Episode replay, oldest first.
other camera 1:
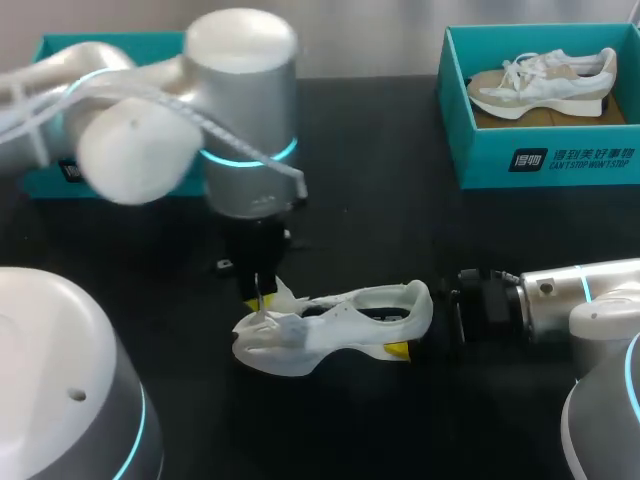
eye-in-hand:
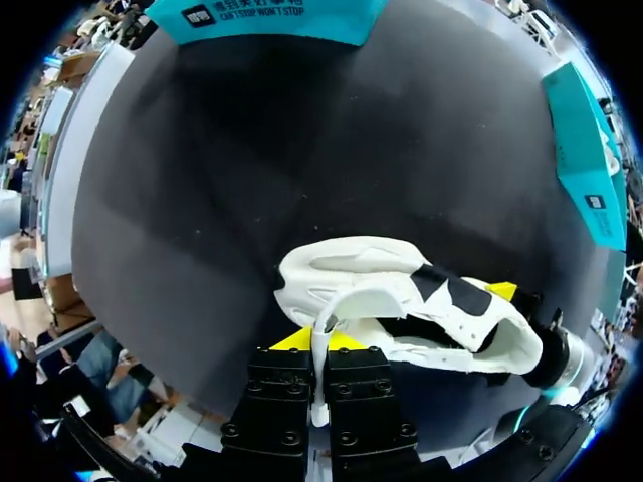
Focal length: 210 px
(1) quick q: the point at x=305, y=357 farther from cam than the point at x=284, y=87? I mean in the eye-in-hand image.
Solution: No.
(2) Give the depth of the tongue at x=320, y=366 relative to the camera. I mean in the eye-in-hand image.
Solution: Roughly 90 millimeters.
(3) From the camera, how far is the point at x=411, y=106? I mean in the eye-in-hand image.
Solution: Roughly 200 millimeters.
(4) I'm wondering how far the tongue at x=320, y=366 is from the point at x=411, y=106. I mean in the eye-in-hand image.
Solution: Roughly 277 millimeters.
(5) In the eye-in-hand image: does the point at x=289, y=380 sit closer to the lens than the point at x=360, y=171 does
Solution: Yes.
